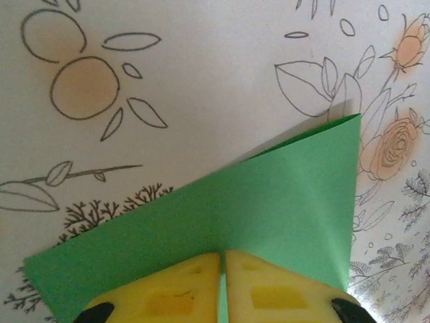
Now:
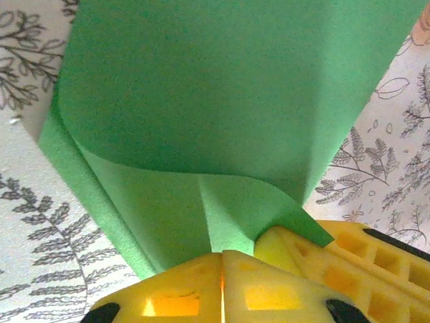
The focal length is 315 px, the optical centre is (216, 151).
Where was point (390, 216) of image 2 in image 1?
[424, 275]
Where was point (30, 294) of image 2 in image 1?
out of view
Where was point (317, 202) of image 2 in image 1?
hidden
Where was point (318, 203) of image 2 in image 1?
hidden
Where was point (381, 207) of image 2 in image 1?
[409, 278]
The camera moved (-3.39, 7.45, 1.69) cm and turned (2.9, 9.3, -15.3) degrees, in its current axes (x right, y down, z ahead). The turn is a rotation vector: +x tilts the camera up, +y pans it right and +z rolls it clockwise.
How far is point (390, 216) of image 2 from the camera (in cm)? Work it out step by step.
In image 1: (424, 275)
Lens distortion: small
Corrected for the turn = (424, 275) rotated by (-2.9, -9.3, 15.3) degrees = (323, 325)
Parallax in y = 325 - 216 = 109 px
Pixels from centre = 325 - 151 = 174 px
Depth = (focal length * move down - pixels from centre * move ahead) / parallax = (315 * 7.45 - 174 * 1.69) / 109 = (2346.75 - 294.06) / 109 = 2052.69 / 109 = 18.8 cm
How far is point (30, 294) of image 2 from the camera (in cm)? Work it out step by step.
In image 1: out of view, so can't triangulate
Depth ~ 7.7 cm
